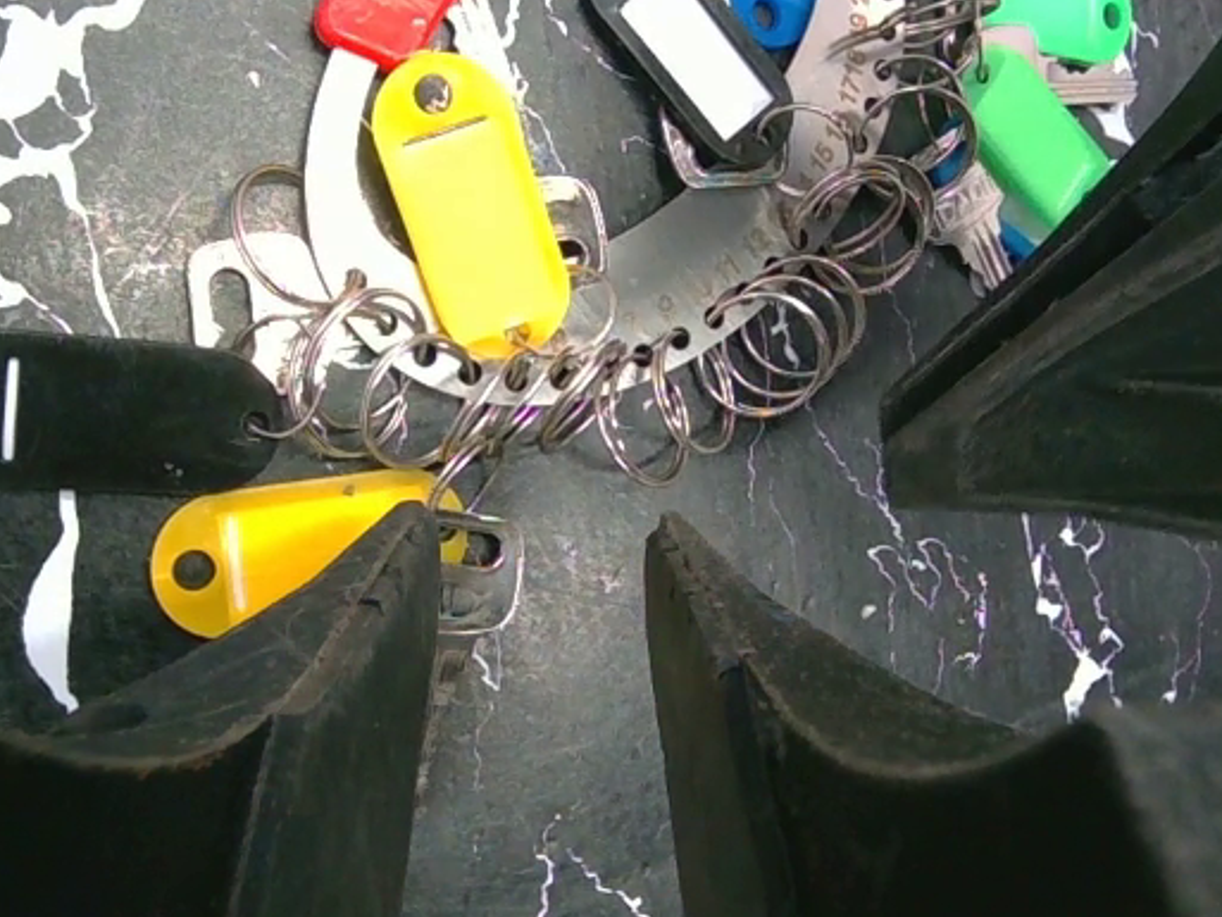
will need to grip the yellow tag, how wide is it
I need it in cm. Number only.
2.3
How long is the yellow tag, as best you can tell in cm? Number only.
4.9
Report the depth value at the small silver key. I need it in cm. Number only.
17.4
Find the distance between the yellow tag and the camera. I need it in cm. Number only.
16.0
